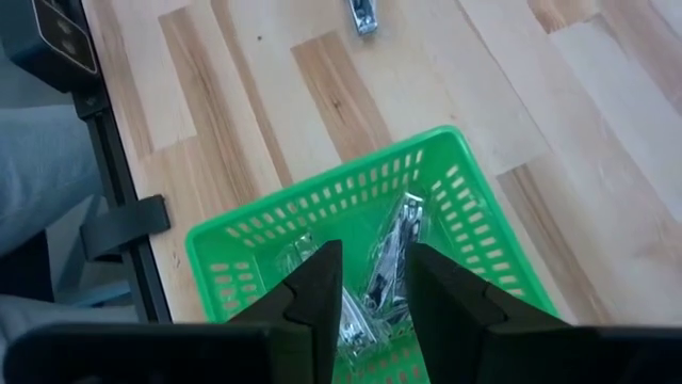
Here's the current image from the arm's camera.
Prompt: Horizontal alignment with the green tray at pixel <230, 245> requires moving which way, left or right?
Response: Left!

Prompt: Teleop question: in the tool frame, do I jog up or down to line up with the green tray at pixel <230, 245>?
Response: Move down.

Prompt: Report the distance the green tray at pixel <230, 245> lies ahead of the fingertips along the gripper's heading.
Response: 8.0 centimetres along the approach axis.

